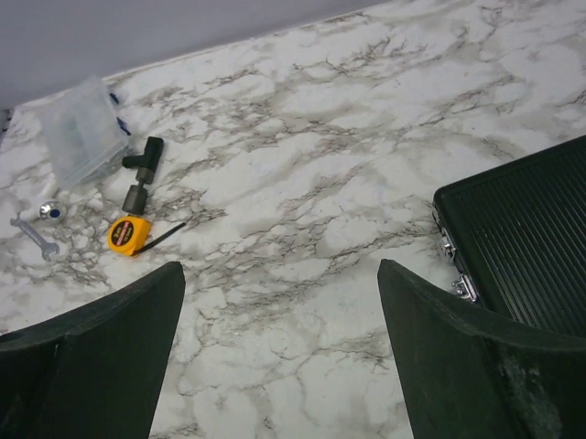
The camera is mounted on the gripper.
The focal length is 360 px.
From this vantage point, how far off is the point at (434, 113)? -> around 18.0 inches
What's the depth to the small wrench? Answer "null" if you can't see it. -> around 23.7 inches
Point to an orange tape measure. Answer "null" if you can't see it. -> (128, 234)
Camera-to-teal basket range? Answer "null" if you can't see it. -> null
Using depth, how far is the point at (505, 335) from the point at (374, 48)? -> around 21.2 inches
